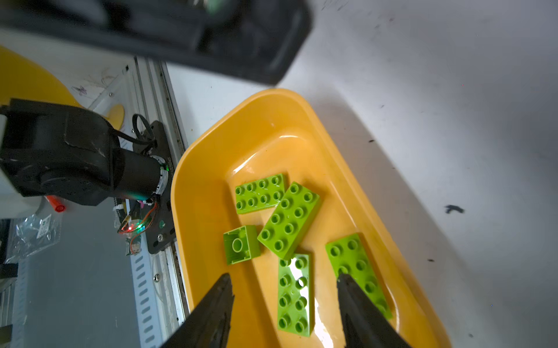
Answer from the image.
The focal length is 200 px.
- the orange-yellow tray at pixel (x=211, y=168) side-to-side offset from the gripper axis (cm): left 8.1
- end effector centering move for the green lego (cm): right 1.3, down 9.0
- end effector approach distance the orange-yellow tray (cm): 14.4
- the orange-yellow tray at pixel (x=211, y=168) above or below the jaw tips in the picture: above
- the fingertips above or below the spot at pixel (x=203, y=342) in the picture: above
